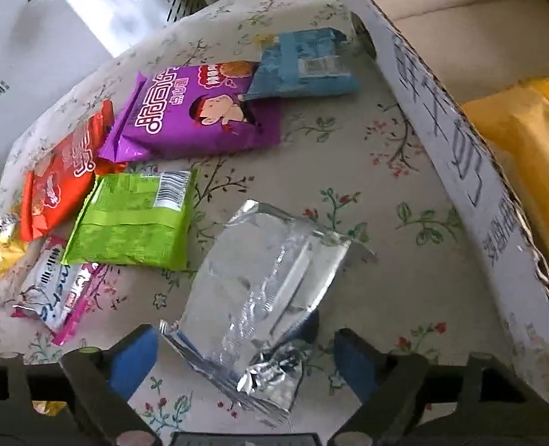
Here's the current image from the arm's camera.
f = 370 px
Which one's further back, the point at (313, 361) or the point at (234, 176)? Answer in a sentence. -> Between the point at (313, 361) and the point at (234, 176), the object deeper in the scene is the point at (234, 176).
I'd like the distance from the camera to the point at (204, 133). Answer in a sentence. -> The point at (204, 133) lies at roughly 21.1cm from the camera.
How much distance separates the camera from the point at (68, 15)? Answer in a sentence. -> As far as I can tell, the point at (68, 15) is 30.0cm from the camera.
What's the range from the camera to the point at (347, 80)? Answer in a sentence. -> The distance between the lens and the point at (347, 80) is 20.9cm.
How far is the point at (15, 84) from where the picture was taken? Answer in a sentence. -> The point at (15, 84) is at a depth of 36.1cm.
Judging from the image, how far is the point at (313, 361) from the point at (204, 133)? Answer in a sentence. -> Between the point at (313, 361) and the point at (204, 133), the distance is 14.0cm.
